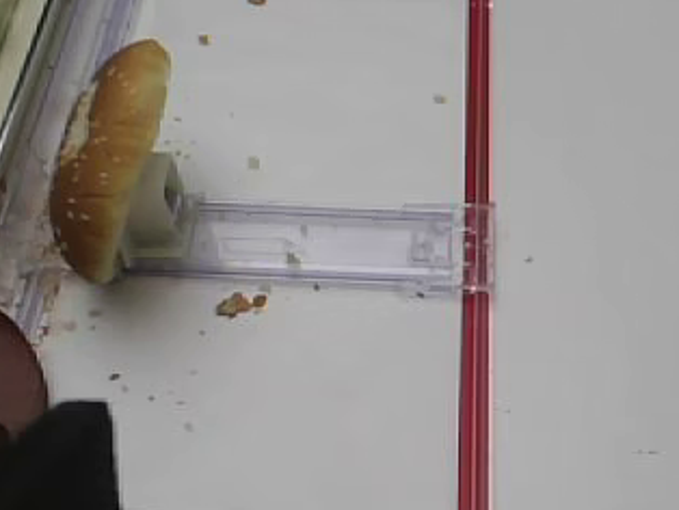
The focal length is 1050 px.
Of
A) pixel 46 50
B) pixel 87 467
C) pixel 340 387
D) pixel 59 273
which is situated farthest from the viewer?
pixel 46 50

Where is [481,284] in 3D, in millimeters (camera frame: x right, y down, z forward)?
(53, 11, 396)

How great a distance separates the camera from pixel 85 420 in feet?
0.373

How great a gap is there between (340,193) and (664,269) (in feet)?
0.427

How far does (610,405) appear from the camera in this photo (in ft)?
1.204

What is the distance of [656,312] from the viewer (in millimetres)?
386

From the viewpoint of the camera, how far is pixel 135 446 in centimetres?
36.9

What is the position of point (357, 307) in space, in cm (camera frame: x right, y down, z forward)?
(0.7, 2.0, 39.4)

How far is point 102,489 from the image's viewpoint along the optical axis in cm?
11.7

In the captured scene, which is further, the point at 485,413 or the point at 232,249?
the point at 232,249

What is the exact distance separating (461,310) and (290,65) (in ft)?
0.470

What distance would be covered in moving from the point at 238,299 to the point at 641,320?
14.9cm

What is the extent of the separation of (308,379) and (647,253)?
138mm

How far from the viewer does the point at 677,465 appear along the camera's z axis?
354 mm

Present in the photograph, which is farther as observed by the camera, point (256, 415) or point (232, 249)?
point (232, 249)

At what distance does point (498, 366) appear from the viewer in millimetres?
378

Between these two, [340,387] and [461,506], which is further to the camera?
[340,387]

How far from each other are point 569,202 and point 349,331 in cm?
10.5

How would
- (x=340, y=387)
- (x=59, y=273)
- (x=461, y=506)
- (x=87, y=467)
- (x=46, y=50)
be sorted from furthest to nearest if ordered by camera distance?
(x=46, y=50)
(x=59, y=273)
(x=340, y=387)
(x=461, y=506)
(x=87, y=467)

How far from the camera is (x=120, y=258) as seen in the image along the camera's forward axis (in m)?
0.394

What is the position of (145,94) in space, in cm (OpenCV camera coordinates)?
(-6.3, -5.2, 34.5)

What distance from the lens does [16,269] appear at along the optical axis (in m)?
0.409

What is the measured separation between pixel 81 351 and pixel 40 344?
0.61 inches
